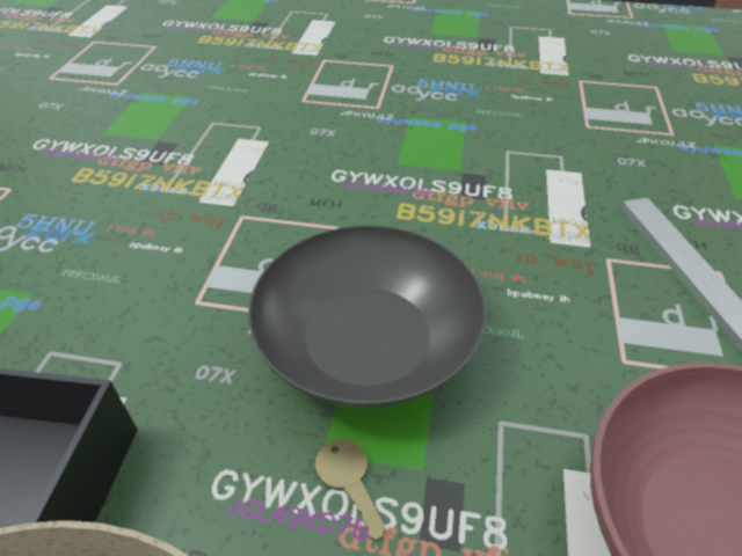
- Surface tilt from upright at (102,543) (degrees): 0
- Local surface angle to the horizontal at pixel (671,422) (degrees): 35
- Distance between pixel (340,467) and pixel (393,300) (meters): 0.105
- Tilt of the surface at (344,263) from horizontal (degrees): 38
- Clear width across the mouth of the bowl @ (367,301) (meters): 0.120
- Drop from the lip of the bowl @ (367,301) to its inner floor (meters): 0.026
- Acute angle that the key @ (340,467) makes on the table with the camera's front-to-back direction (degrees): 36
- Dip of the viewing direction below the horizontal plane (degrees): 45
